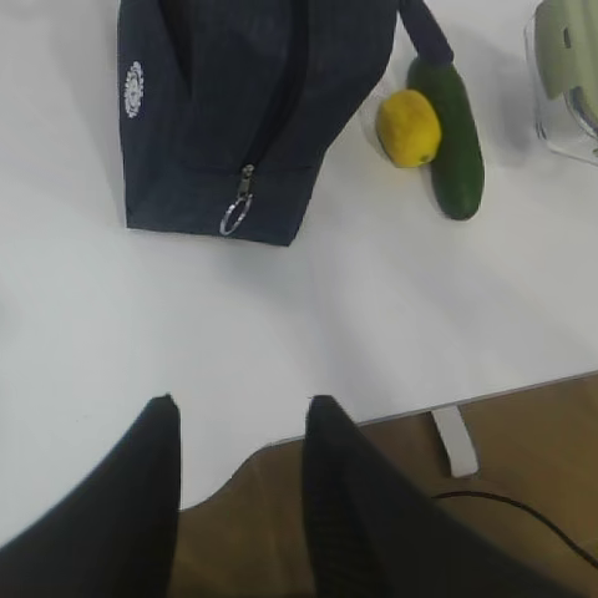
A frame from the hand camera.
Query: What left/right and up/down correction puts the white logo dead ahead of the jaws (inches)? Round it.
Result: You point straight at the white logo after moving 3 inches left and 2 inches up.
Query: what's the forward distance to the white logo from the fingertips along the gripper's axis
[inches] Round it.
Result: Along the tool axis, the white logo sits beyond the tool tip by 14 inches.
